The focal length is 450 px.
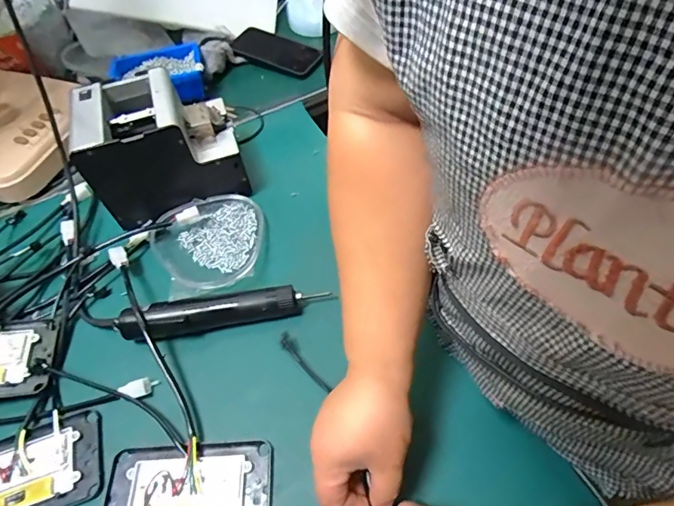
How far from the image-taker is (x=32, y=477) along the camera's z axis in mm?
440

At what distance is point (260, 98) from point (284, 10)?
0.838 feet

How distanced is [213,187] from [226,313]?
0.187m

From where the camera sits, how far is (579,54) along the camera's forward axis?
161 millimetres

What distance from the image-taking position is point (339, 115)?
1.059 ft

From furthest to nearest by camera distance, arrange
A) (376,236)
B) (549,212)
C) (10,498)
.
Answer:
(10,498) > (376,236) > (549,212)

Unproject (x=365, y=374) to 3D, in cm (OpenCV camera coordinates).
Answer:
(2.2, 9.2, 34.2)

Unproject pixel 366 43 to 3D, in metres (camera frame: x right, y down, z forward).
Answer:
(0.018, -0.125, 0.267)

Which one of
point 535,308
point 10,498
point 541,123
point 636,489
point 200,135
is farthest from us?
point 200,135

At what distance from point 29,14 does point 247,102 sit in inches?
16.74

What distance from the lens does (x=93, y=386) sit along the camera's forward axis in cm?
48.8

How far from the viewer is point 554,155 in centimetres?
18.4

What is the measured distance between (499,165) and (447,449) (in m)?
0.331

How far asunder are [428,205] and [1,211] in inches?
25.35

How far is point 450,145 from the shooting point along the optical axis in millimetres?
228

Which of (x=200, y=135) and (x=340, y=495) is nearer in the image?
(x=340, y=495)

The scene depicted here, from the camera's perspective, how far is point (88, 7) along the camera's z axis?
0.833m

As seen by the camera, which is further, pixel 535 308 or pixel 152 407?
pixel 152 407

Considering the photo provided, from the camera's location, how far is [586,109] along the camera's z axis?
0.548 ft

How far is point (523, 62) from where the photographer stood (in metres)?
0.178

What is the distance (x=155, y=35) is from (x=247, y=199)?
501 mm

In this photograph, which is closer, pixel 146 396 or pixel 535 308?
pixel 535 308

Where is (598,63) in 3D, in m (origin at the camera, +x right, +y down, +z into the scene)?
(0.092, -0.066, 0.157)
